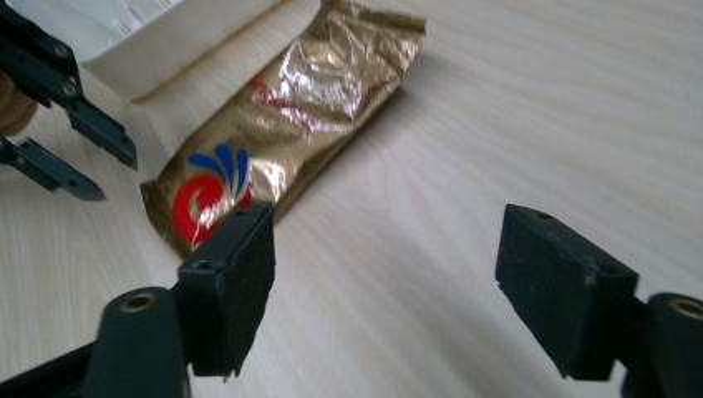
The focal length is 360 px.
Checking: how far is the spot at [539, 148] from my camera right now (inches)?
7.4 in.
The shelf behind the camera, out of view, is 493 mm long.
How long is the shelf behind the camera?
493 mm
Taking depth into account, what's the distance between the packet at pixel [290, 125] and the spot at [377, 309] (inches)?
4.5 in.
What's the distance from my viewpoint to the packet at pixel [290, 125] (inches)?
8.3 in.
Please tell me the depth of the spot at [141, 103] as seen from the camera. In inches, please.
12.4 in.
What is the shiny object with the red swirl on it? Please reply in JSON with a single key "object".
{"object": "gold foil packet"}
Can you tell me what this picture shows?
A shiny gold packet with a red and blue design lies on a pale wood-grain surface, with black gripper jaws in the foreground, another dark gripper-like tool at the left and part of a white container at the top left.
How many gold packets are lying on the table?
Just one.
